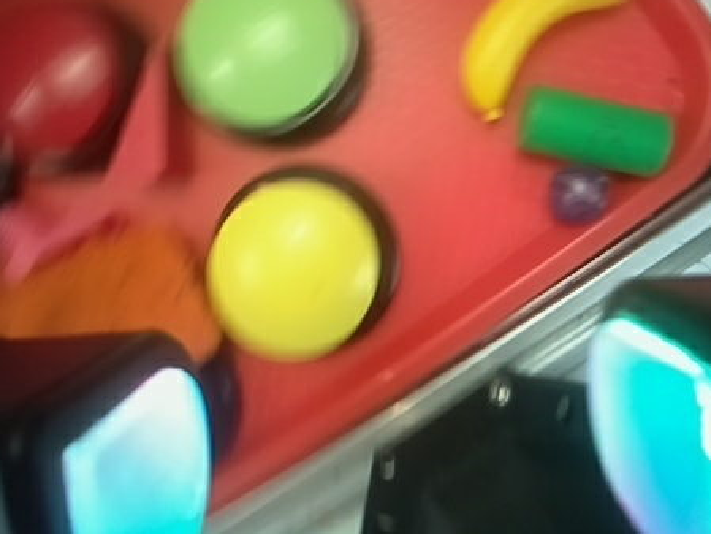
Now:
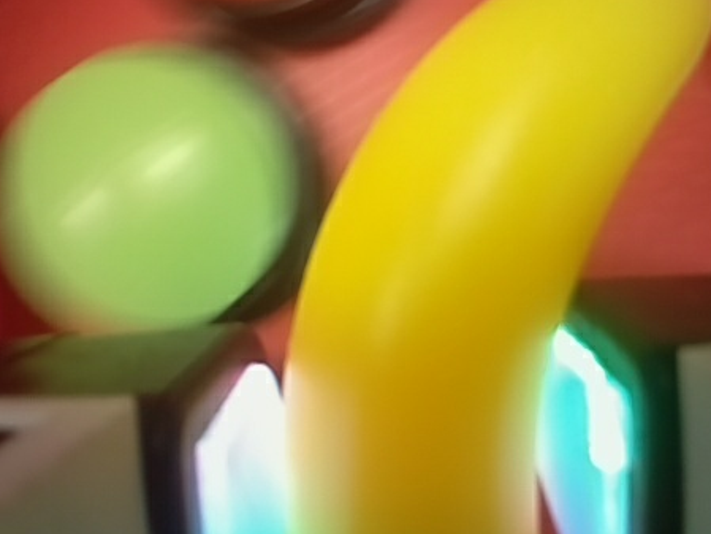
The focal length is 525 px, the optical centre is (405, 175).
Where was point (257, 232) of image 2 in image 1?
[332, 55]
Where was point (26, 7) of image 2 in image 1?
out of view
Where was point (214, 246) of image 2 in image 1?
[307, 63]
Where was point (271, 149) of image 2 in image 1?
[339, 7]
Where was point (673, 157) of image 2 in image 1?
[586, 20]
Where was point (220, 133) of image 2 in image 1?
out of view
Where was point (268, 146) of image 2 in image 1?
[337, 5]
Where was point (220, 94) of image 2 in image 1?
out of view
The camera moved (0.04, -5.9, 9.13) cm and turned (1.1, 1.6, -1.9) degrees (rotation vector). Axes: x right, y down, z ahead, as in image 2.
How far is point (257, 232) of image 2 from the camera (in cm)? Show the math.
Same point in image 1: (332, 55)
Lens distortion: small
Without the rotation = (332, 55) rotated by (-1.1, -1.6, 1.9) degrees = (321, 62)
Disparity in y = 62 - 232 = -170 px
Pixels from centre = 62 - 175 = -113 px
Depth = (focal length * move down - pixels from centre * move ahead) / disparity = (525 * (-5.9) - (-113) * 9.13) / (-170) = (-3097.5 - (-1031.69)) / (-170) = -2065.81 / (-170) = 12.2 cm
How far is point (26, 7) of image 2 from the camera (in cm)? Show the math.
Same point in image 1: out of view, so can't triangulate
Depth ≈ 15.6 cm
